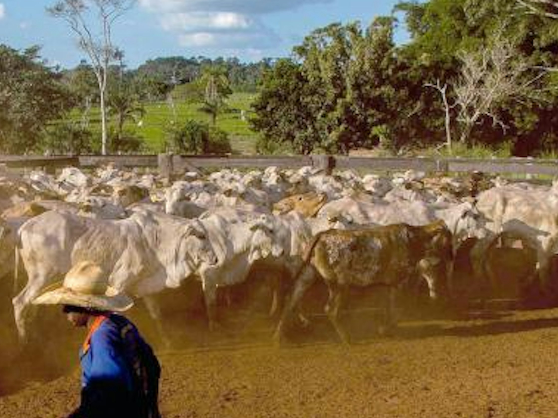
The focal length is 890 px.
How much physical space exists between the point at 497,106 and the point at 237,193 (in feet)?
113

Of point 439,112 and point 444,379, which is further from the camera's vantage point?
point 439,112

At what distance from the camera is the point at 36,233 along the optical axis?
10762 millimetres

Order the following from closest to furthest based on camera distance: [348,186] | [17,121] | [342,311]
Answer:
[342,311]
[348,186]
[17,121]

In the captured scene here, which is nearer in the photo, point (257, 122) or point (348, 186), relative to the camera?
point (348, 186)

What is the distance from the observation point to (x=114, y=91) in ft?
238

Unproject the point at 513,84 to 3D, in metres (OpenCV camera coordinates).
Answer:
(12.20, -6.47, 46.73)

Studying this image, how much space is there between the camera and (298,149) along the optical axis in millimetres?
47000

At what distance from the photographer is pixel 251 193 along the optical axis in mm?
16916

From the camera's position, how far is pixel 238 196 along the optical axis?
16240mm

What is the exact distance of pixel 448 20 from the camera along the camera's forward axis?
167 ft

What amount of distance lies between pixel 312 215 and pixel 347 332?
3.72 meters

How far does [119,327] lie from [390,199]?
10960mm

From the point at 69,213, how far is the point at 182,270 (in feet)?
5.25

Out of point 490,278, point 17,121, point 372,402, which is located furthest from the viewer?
point 17,121

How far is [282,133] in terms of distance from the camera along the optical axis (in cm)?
4727

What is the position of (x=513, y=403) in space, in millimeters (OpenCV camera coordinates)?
(2294, 1903, 8780)

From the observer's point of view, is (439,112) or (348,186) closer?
(348,186)

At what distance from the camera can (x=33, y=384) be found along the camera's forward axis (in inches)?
363

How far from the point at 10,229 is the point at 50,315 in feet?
4.14

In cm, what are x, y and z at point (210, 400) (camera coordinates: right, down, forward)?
(-68, 190, 881)

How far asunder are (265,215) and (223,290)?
155 cm

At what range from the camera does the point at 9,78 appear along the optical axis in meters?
45.8
